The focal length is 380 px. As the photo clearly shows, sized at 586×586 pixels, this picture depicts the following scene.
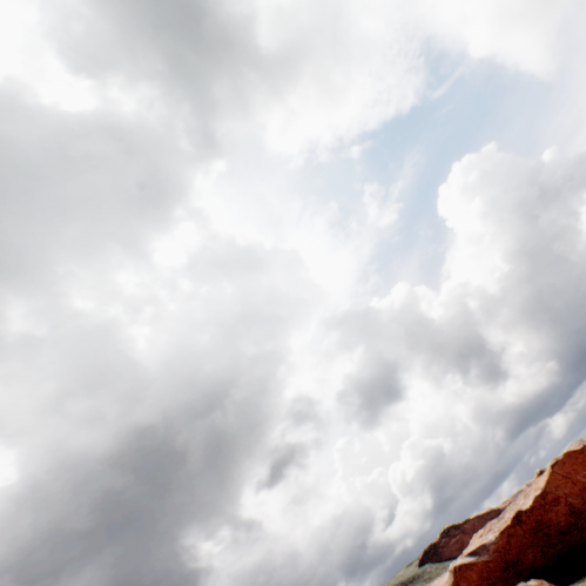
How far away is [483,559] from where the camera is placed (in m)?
46.6

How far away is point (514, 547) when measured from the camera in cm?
4652

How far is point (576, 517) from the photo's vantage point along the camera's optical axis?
46.4 meters

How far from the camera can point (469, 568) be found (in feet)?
152

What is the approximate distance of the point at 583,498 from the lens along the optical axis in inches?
1870

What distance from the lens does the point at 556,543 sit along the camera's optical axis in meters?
46.4

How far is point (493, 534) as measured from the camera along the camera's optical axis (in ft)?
160

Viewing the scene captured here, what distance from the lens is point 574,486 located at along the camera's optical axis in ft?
159

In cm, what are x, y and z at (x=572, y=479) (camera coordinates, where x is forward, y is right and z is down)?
(4900, 3936, 2610)

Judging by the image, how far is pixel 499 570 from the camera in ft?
150

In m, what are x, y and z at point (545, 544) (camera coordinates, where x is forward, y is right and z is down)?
(46.57, 33.64, 33.16)

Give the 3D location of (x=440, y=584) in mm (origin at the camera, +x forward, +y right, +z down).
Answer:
(60892, 25383, 48949)

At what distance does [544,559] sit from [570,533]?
478 cm

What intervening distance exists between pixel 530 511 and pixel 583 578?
10.2 metres
